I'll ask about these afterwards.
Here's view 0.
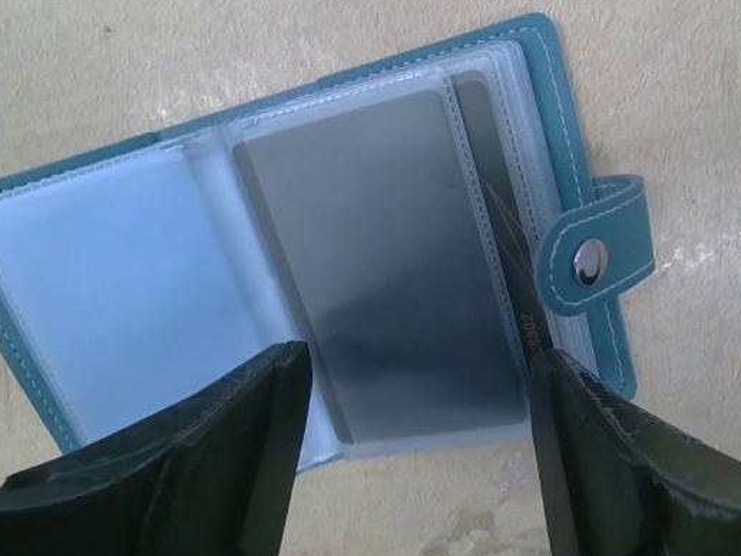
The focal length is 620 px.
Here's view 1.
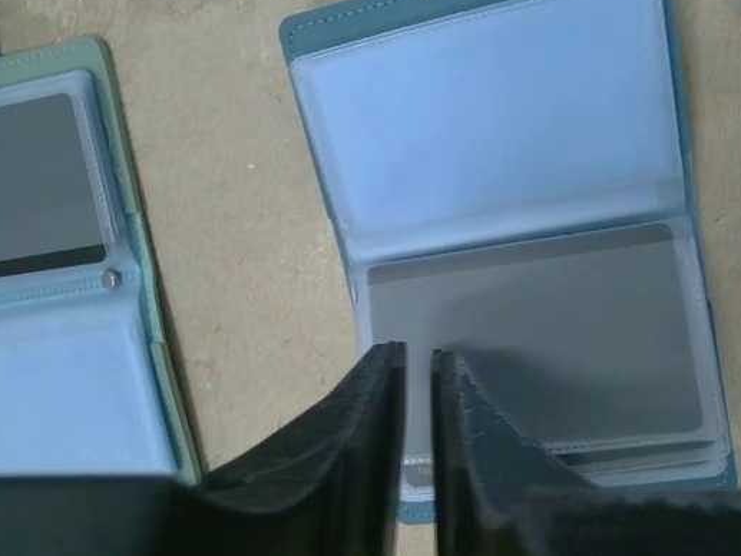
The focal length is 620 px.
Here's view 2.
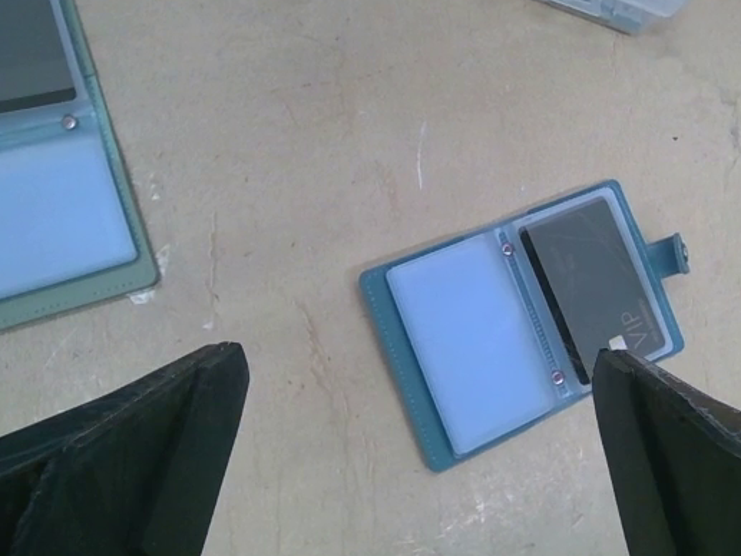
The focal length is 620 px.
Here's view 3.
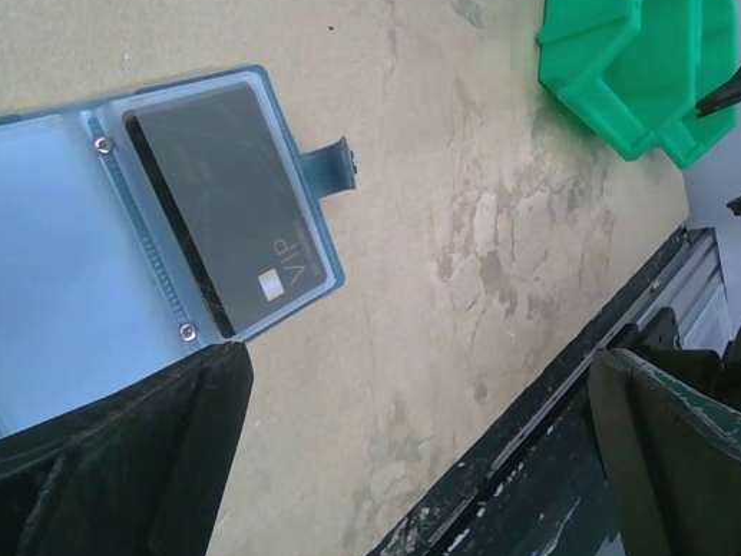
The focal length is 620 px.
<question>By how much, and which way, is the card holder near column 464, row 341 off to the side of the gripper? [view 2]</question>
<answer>right 15 millimetres</answer>
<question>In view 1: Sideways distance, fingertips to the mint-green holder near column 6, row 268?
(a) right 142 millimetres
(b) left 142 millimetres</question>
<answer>b</answer>
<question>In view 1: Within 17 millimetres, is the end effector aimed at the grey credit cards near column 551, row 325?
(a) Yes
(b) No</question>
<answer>b</answer>
